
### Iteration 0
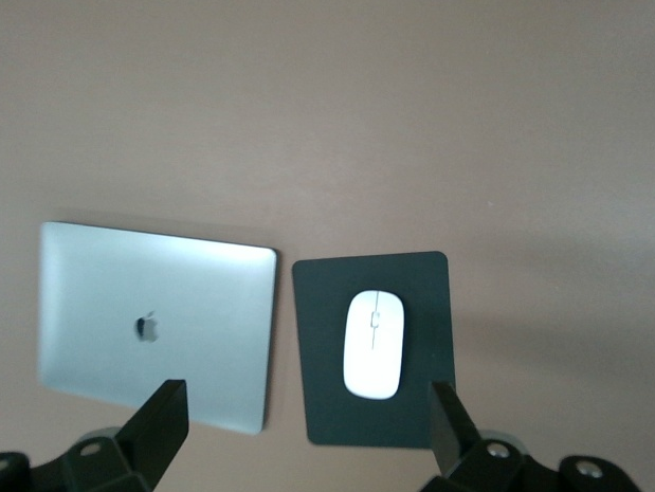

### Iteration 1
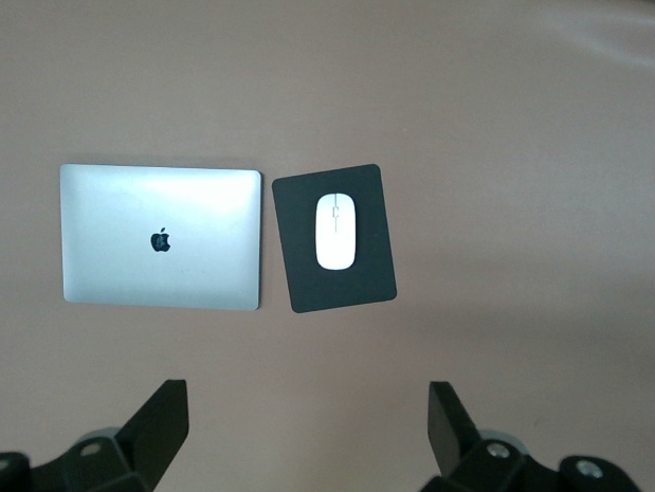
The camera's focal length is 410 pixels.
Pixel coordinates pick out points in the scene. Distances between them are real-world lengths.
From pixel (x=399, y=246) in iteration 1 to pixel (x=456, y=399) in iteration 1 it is 497 millimetres.
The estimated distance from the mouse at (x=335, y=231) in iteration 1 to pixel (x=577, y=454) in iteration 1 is 533 millimetres.
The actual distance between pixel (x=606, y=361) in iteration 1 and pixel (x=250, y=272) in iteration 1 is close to 576 millimetres.
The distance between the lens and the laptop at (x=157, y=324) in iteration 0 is 475 millimetres.
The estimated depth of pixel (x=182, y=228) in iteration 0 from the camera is 469 millimetres.
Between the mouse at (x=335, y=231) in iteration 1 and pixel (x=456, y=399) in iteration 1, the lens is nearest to pixel (x=456, y=399) in iteration 1.
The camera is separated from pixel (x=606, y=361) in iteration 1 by 634 millimetres.
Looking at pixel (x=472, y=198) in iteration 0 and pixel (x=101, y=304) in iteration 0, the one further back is pixel (x=101, y=304) in iteration 0.
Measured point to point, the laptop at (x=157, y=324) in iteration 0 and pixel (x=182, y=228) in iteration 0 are 116 millimetres apart.
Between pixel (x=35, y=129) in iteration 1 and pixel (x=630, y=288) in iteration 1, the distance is 940 millimetres.
